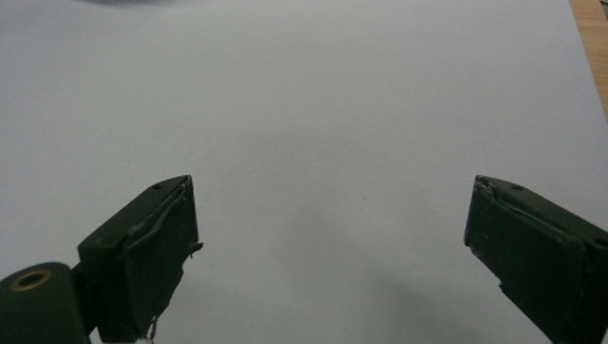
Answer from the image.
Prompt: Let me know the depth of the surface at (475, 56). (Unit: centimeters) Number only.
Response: 21.0

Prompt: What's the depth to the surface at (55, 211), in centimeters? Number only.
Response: 15.3

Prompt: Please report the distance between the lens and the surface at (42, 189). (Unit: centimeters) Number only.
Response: 16.1

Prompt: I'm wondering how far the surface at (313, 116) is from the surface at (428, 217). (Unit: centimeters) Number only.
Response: 8.5

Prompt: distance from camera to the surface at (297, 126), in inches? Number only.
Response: 7.1

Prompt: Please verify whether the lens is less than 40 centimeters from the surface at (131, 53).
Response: yes

